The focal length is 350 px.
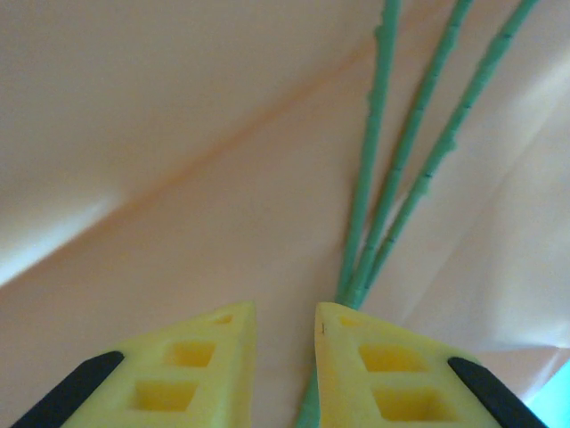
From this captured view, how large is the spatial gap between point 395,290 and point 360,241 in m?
0.037

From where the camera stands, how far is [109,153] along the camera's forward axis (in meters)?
0.096

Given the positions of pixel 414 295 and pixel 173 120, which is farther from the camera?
pixel 414 295

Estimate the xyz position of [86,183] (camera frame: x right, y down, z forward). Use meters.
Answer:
(-0.055, -0.008, 0.096)

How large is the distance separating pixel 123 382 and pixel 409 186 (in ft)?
0.409

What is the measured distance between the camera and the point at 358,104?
0.406 feet

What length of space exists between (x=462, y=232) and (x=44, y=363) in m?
0.176

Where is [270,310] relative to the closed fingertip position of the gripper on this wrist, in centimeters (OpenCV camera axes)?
(-0.6, 0.9, 4.1)

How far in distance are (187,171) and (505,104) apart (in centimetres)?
13.9

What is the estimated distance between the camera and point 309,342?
150mm

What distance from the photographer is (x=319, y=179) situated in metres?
0.127

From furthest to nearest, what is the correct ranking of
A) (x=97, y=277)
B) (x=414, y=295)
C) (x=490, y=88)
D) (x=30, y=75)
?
(x=414, y=295) → (x=490, y=88) → (x=97, y=277) → (x=30, y=75)

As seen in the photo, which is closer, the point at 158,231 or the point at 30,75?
the point at 30,75

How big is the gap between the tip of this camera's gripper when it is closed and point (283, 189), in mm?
46

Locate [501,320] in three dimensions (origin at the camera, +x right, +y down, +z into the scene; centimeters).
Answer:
(13.3, 6.6, 21.0)

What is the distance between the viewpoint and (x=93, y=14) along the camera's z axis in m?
0.086

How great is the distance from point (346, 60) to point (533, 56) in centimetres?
9.5

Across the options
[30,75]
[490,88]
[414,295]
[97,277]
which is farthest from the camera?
[414,295]

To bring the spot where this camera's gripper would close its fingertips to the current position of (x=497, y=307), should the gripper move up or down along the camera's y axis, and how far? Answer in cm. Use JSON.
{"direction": "down", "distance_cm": 2.6}

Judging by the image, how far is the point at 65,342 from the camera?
4.23 inches

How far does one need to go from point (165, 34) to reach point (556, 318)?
29.1cm

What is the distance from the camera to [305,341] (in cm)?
14.9

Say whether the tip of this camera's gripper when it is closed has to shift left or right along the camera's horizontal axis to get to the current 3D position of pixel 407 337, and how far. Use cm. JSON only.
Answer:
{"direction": "right", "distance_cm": 2.5}

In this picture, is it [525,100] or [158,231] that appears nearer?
[158,231]

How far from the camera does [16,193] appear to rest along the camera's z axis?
0.296 ft

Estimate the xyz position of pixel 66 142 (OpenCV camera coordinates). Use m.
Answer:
(-0.058, -0.019, 0.091)

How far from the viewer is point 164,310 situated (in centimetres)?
11.8
